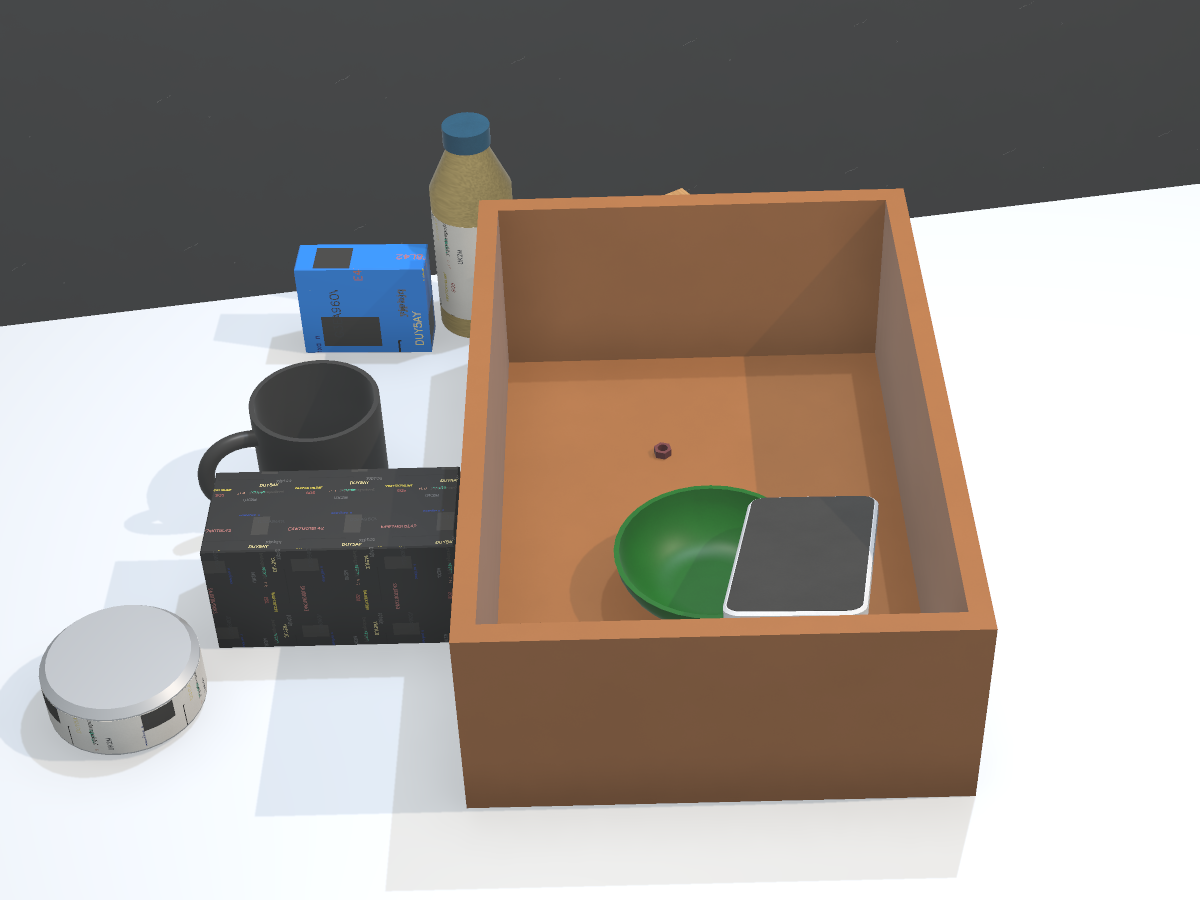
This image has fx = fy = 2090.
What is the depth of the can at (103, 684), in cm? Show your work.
Physical size ≈ 8.3 cm
Endpoints: (44, 699), (202, 660)
Apparent size = √((202 − 44)² + (699 − 660)²) = 163 px
Distance = focal length × physical size ÷ apparent size = 2090 × 8.3 ÷ 163 = 106.4 cm
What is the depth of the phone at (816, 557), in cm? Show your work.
Physical size ≈ 7.2 cm
Endpoints: (736, 557), (873, 557)
Apparent size = 873 − 736 = 137 px
Distance = focal length × physical size ÷ apparent size = 2090 × 7.2 ÷ 137 = 109.8 cm
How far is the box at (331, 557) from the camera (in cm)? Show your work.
Physical size ≈ 9.6 cm
Endpoints: (329, 470), (333, 644)
Apparent size = √((333 − 329)² + (644 − 470)²) = 174 px
Distance = focal length × physical size ÷ apparent size = 2090 × 9.6 ÷ 174 = 115.3 cm
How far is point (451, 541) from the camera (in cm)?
111.7
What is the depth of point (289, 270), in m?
1.790
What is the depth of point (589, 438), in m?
1.290
